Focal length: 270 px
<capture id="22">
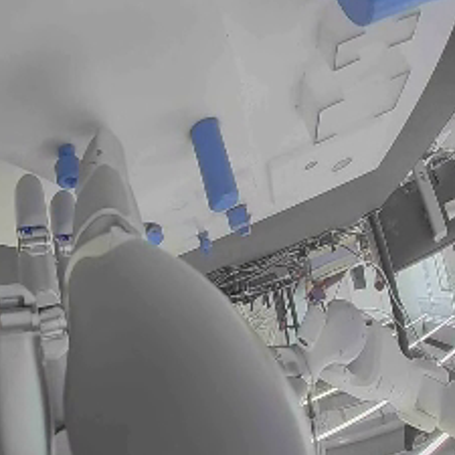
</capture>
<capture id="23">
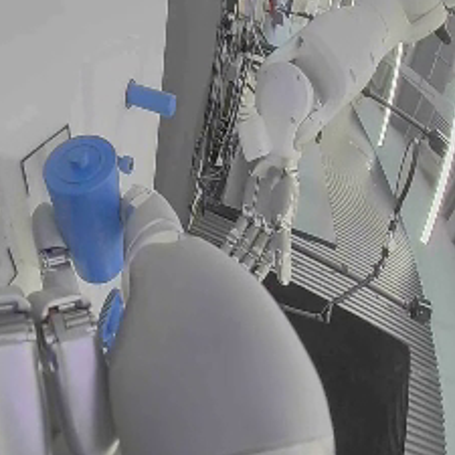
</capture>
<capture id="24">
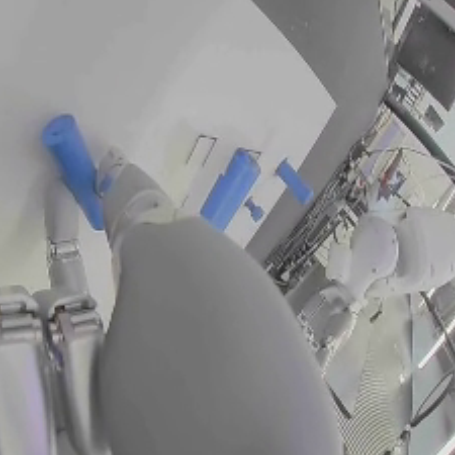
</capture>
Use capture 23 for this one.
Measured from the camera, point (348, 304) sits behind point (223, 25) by 70.7cm.
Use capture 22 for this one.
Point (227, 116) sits 16.2cm from the camera.
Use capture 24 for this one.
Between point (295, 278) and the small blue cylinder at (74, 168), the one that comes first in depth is the small blue cylinder at (74, 168).
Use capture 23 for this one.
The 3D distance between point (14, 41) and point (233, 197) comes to 81.9cm.
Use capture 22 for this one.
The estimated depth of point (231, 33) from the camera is 11.3cm.
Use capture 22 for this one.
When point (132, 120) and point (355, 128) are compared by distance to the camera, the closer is point (132, 120).
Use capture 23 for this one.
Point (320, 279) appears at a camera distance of 124.0cm.
